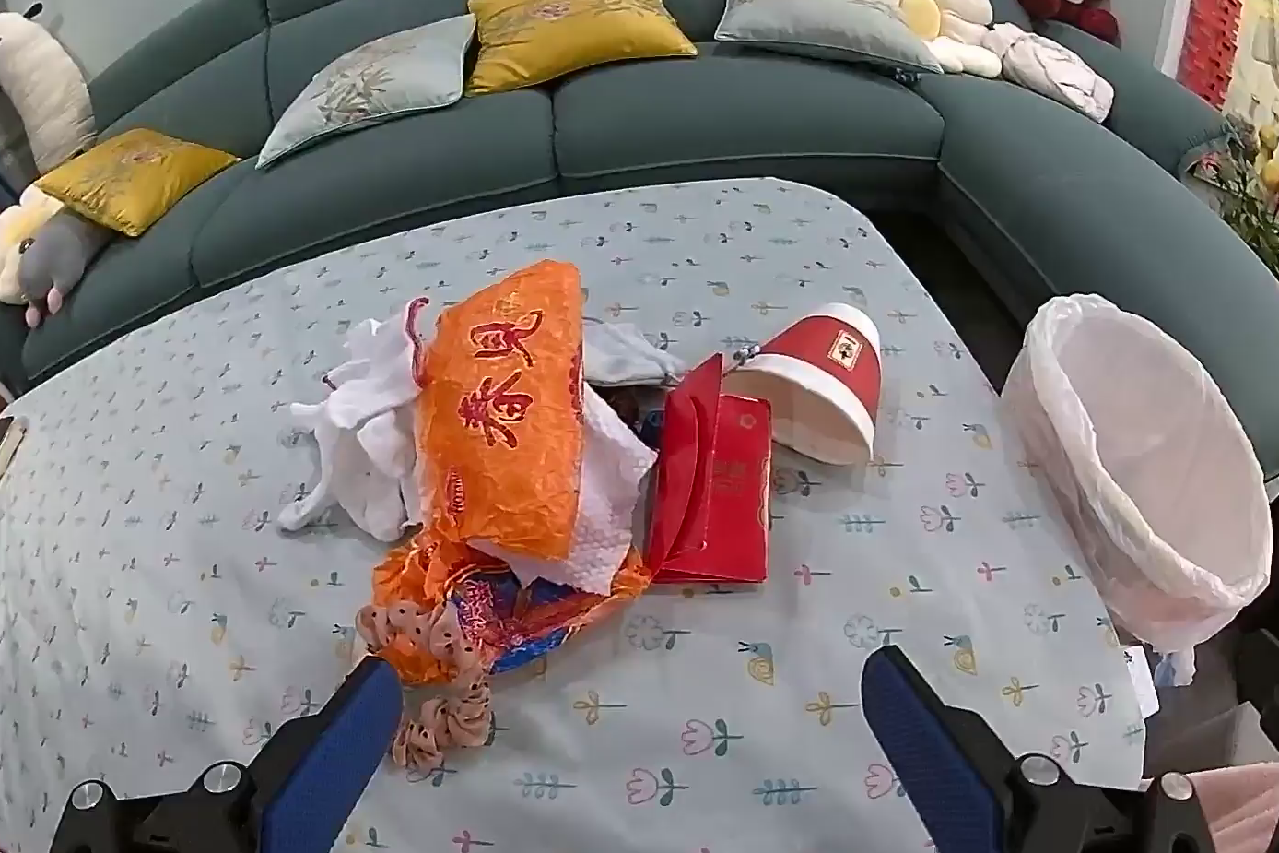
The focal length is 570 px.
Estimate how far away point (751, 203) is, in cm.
44.1
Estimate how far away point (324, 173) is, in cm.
74.6
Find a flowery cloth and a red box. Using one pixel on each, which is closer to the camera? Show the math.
Flowery cloth: at (679, 823), depth ≈ 19.3 cm
Red box: at (699, 461), depth ≈ 23.1 cm
Compare the depths: 19.3 < 23.1
Closer to the camera: flowery cloth
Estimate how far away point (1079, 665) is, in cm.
20.2
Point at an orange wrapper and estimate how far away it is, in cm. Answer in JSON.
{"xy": [499, 424], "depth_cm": 22.9}
